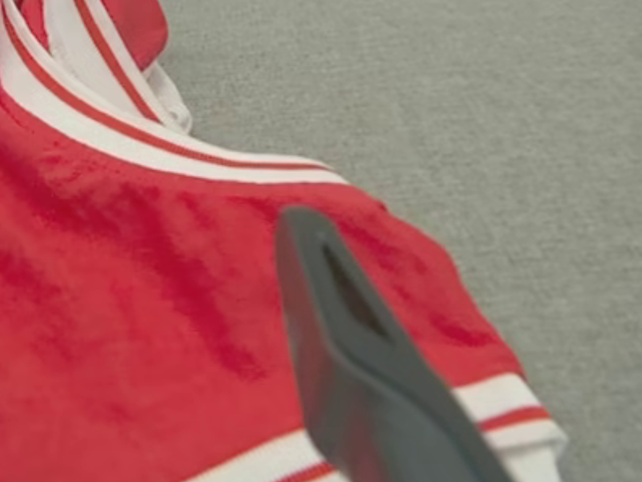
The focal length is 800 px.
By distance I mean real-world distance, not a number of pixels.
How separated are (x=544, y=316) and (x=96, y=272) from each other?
0.110 m

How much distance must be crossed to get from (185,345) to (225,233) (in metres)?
0.028

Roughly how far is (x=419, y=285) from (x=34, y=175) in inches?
3.81

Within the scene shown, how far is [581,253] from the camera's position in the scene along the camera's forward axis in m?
0.229

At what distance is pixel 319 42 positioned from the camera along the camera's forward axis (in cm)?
30.9

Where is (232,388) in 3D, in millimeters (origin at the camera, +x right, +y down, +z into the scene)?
(-20, 33, 180)

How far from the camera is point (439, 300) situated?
188 mm

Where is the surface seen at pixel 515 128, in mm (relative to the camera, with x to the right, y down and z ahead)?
(59, -36, 268)

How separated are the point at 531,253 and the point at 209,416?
10.0 cm

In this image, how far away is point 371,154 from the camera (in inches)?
10.01

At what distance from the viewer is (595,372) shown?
0.661ft

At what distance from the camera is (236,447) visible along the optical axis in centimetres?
16.9

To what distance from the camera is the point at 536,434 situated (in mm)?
169

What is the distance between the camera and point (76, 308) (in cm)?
18.5

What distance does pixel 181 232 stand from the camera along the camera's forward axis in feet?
0.625

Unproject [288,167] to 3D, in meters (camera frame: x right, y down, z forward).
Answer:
(-0.009, -0.019, 0.205)
